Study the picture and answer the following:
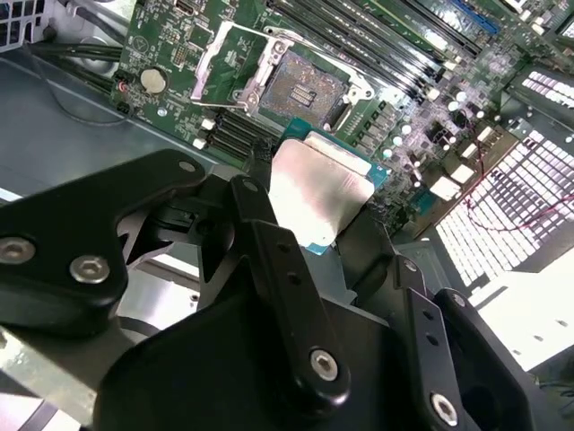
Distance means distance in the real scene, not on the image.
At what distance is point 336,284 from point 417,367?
0.226 meters

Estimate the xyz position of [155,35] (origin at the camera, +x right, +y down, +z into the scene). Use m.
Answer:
(-0.101, -0.139, 0.275)

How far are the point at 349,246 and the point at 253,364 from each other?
0.091 m

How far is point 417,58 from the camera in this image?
277 millimetres

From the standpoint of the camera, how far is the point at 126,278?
64 mm

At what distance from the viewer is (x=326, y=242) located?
0.526ft

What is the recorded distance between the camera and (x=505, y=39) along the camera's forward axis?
10.57 inches

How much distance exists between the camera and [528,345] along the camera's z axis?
52.8 centimetres

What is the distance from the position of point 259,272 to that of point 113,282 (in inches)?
1.15

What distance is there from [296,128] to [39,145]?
19.6 centimetres

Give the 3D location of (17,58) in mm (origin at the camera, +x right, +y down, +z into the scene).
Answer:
(-214, -124, 281)

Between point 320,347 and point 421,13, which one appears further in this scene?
point 421,13

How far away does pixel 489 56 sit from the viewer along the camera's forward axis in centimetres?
27.6

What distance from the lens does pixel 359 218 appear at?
0.492ft

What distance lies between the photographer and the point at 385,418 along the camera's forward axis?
0.065 meters

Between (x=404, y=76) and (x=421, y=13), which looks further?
(x=404, y=76)

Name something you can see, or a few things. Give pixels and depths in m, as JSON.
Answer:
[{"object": "flat silver-grey square cpu", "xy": [322, 180], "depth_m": 0.143}]

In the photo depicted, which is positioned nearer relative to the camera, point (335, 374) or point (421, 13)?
point (335, 374)
